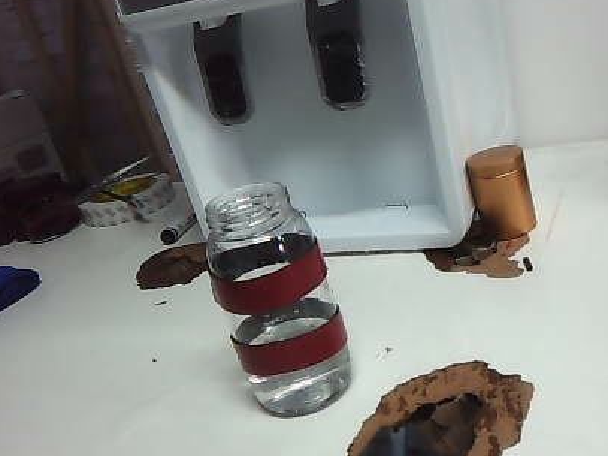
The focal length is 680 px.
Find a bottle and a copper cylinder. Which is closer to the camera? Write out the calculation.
Bottle: pixel (265, 259), depth ≈ 36.0 cm
Copper cylinder: pixel (493, 169), depth ≈ 53.1 cm
Comparison: 36.0 < 53.1
Answer: bottle
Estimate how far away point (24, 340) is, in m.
0.582
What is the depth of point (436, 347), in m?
0.430
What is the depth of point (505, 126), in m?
0.676
